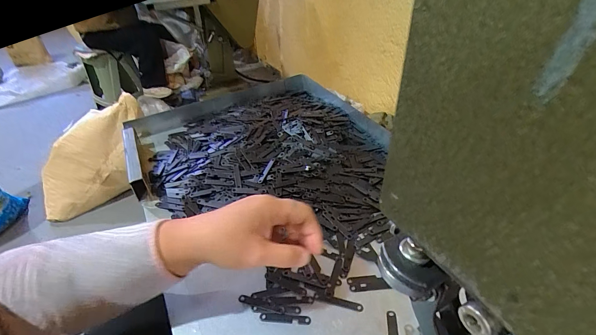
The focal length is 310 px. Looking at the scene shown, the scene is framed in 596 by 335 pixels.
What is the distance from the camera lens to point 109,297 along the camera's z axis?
0.277m

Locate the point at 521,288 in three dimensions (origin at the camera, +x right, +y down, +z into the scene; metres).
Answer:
(0.052, 0.028, 0.072)

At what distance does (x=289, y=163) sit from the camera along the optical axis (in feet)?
1.583

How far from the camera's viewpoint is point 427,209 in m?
0.090

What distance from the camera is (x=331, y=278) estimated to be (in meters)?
0.350

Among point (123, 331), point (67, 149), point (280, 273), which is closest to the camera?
point (280, 273)

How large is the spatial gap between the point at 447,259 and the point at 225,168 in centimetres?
43.8

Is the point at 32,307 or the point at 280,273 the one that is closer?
the point at 32,307

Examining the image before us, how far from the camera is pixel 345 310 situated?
323mm

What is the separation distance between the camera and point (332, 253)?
37.7 centimetres

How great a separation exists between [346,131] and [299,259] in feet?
1.057

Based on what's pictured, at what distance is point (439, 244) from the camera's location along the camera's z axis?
0.299ft

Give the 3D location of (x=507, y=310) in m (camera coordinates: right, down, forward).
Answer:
(0.052, 0.036, 0.077)

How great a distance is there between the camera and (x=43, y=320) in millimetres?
270

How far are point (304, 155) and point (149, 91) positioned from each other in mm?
2210

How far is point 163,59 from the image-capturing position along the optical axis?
2.398 m

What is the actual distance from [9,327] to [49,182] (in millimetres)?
1580

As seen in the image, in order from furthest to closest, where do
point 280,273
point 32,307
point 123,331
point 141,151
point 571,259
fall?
point 141,151 → point 123,331 → point 280,273 → point 32,307 → point 571,259

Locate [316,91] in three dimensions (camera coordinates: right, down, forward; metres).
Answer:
(0.043, -0.176, 0.720)

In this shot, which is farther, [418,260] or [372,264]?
[372,264]

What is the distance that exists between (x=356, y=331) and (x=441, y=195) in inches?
10.58
